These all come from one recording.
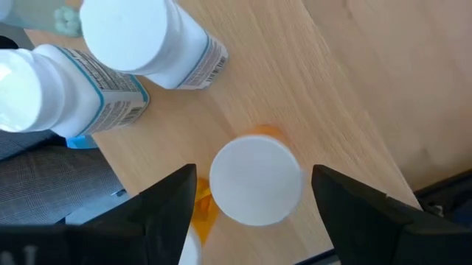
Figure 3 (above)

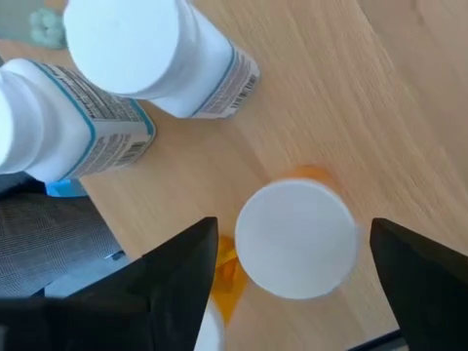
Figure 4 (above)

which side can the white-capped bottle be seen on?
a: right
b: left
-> b
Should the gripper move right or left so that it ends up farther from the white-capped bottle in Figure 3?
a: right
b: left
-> a
